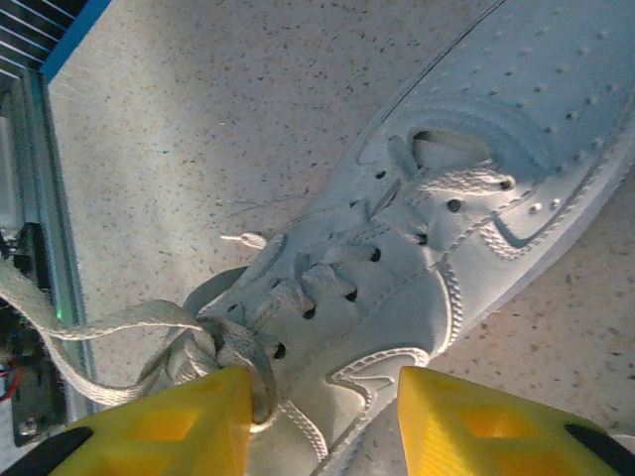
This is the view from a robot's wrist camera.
camera to the surface at column 496, row 145 distance pls
[A] 3 cm
[B] 11 cm
[C] 20 cm
[D] 6 cm
B

Distance from camera: which is greater, the surface at column 155, row 243 or the surface at column 292, row 317?
[A] the surface at column 292, row 317
[B] the surface at column 155, row 243
B

Depth reading at the surface at column 147, row 68?
[A] 7 cm
[B] 33 cm
[C] 16 cm
B

Camera distance of the surface at column 92, row 146?
[A] 36 cm
[B] 64 cm
A

Give me the depth of the surface at column 243, row 88.
[A] 26 cm
[B] 38 cm
A

Please tell me the depth of the surface at column 552, row 67 as seen from the camera.
[A] 20 cm
[B] 11 cm
B

